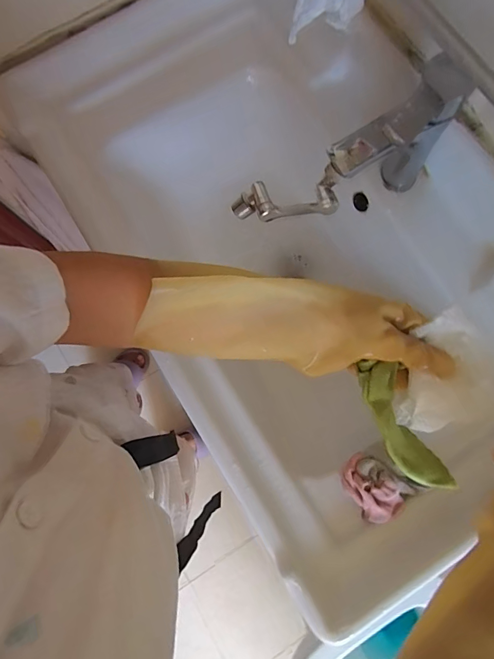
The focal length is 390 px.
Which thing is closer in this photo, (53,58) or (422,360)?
(422,360)

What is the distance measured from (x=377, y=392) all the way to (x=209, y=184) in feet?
1.56

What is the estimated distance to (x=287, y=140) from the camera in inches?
24.93

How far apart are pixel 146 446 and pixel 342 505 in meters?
0.24

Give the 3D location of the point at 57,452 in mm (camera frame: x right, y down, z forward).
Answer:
(-147, 96, 306)

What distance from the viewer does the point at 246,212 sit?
1.486 feet

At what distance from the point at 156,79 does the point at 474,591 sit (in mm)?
693

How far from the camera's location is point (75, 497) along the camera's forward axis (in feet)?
0.92

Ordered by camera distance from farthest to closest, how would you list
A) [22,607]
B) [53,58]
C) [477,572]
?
[53,58]
[477,572]
[22,607]

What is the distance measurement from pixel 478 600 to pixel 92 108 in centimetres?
69.3

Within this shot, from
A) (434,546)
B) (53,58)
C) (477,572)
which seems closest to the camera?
(477,572)

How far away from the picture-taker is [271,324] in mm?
325

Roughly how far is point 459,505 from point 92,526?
14.98 inches

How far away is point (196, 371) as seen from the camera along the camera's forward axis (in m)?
0.47

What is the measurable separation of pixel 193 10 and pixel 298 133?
0.23 meters

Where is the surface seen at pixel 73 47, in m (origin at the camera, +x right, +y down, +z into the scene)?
(-0.239, -0.389, 0.543)

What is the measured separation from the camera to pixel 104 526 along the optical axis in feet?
0.90

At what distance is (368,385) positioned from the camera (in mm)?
346

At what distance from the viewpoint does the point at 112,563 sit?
0.845ft

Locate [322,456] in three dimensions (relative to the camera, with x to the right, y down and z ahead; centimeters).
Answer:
(9.2, 15.4, 48.0)

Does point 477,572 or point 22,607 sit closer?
point 22,607

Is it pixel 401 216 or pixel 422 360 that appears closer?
pixel 422 360

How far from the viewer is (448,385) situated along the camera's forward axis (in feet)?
1.12
